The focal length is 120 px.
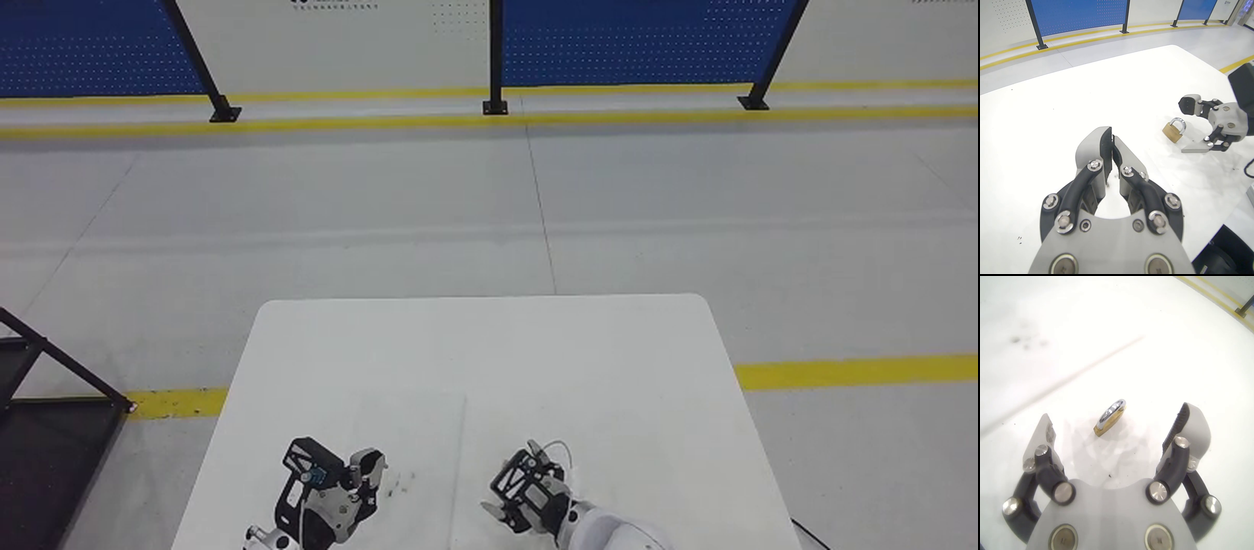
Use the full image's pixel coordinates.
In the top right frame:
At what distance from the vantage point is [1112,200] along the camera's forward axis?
226 millimetres

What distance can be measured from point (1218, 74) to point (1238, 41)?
12.154 feet

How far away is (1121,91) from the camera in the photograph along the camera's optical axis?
1.278 feet

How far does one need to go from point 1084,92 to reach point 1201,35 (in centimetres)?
343.6

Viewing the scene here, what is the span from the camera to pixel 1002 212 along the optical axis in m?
0.199

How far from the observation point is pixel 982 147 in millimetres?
256

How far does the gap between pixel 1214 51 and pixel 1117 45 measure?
5.776 ft

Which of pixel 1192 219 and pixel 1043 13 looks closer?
pixel 1192 219

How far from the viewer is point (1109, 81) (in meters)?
0.413

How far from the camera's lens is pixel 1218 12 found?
9.156ft

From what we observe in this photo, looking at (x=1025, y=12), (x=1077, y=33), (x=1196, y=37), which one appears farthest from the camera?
(x=1196, y=37)

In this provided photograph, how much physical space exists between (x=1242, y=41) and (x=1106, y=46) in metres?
3.346

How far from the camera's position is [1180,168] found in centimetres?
27.1

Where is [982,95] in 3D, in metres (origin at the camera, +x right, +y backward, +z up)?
(-0.392, -0.331, 0.121)

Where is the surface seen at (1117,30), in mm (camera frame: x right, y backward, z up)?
(13, -2072, 1821)

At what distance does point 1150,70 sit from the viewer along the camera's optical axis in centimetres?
46.8
